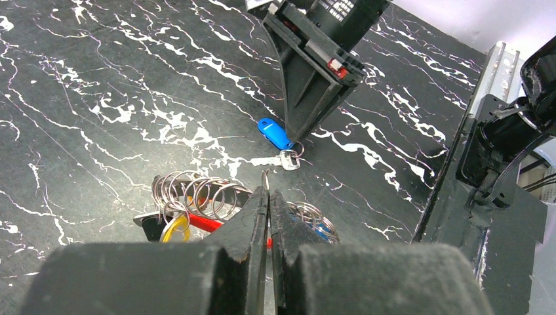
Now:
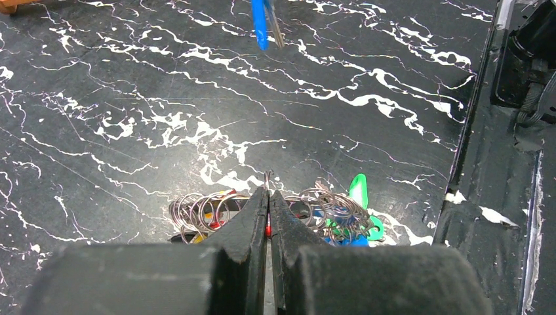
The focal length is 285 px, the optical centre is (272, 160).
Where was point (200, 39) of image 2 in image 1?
[216, 51]
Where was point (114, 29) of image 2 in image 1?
[133, 15]
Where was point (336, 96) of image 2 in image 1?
[330, 137]
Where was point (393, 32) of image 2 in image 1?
[387, 95]
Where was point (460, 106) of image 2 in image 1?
[432, 174]
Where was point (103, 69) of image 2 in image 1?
[113, 50]
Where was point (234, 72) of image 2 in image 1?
[242, 90]
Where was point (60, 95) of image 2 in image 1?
[61, 63]
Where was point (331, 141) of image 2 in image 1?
[319, 177]
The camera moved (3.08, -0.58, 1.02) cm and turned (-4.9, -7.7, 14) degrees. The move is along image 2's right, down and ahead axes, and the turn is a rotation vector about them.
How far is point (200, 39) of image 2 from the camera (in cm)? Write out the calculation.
Match in image 1: (216, 51)
Lens distortion: small
With the camera's turn undone = (216, 51) rotated by (4.9, 7.7, -14) degrees = (226, 38)
Disparity in x = 226 - 200 = 26 px
Pixels from centre = 226 - 272 = -46 px
Depth = (focal length * move right - pixels from centre * move ahead) / disparity = (285 * 3.08 - (-46) * 1.02) / 26 = (877.8 - (-46.92)) / 26 = 924.72 / 26 = 35.6 cm
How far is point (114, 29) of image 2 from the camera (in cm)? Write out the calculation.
Match in image 1: (133, 15)
Lens distortion: small
With the camera's turn undone = (133, 15) rotated by (4.9, 7.7, -14) degrees = (140, 27)
Disparity in x = 140 - 114 = 26 px
Pixels from centre = 140 - 272 = -132 px
Depth = (focal length * move right - pixels from centre * move ahead) / disparity = (285 * 3.08 - (-132) * 1.02) / 26 = (877.8 - (-134.64)) / 26 = 1012.44 / 26 = 38.9 cm
